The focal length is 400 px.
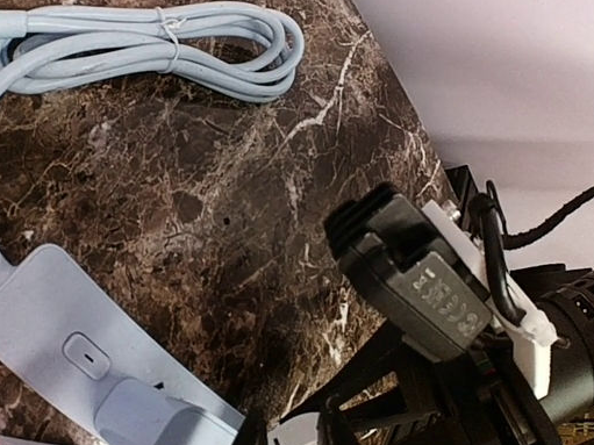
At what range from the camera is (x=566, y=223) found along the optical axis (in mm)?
516

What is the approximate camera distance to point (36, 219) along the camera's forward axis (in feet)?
0.45

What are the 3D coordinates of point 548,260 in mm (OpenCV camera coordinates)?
(424, 67, 581)

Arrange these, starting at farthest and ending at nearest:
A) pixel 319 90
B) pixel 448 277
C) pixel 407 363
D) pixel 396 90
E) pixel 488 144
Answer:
pixel 488 144, pixel 396 90, pixel 319 90, pixel 407 363, pixel 448 277

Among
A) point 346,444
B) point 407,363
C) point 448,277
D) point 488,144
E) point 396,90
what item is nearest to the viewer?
point 346,444

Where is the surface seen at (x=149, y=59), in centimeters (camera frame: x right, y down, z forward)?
(-6.5, -7.2, 15.9)

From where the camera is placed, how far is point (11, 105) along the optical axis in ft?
0.43

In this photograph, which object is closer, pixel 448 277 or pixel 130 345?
pixel 448 277

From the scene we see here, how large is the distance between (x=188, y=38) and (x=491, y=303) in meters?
0.20

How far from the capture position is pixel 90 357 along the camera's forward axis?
0.389ft

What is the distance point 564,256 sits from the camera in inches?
21.96

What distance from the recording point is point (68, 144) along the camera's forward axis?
149 mm

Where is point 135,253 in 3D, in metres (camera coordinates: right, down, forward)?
(-0.072, 0.014, 0.167)

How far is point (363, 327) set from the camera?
11.15 inches

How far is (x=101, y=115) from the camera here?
0.16 m

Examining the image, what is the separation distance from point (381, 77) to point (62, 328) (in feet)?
1.15

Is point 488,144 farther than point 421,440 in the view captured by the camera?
Yes

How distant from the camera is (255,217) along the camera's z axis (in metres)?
0.22

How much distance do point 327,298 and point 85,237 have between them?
0.520ft

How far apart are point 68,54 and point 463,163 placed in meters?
0.51

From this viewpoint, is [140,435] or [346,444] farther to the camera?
[140,435]

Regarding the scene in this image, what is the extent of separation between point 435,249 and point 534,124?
1.492 feet

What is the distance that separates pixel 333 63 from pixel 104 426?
29.5cm
